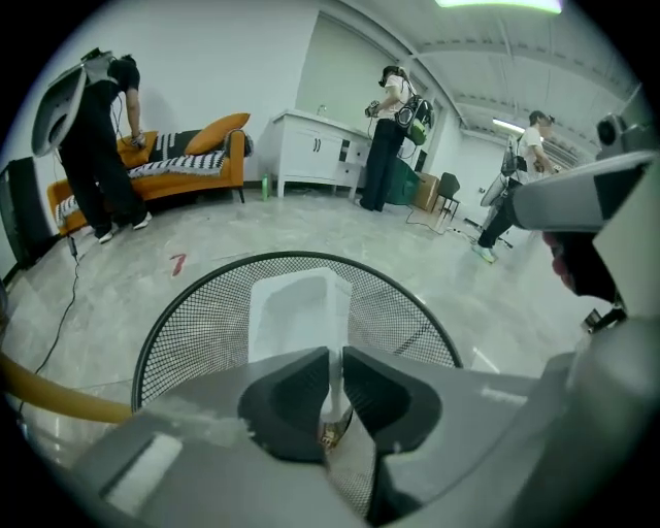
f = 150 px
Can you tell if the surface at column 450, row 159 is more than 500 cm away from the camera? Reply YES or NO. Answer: NO
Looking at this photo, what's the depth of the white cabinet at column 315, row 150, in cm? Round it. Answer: The depth is 120 cm.
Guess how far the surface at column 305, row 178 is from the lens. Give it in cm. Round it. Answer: About 133 cm from the camera.
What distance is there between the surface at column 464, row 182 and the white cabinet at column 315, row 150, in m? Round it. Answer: About 4.08 m.
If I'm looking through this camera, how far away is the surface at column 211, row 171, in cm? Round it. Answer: Its depth is about 74 cm.
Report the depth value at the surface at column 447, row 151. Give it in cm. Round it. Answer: Depth: 263 cm.
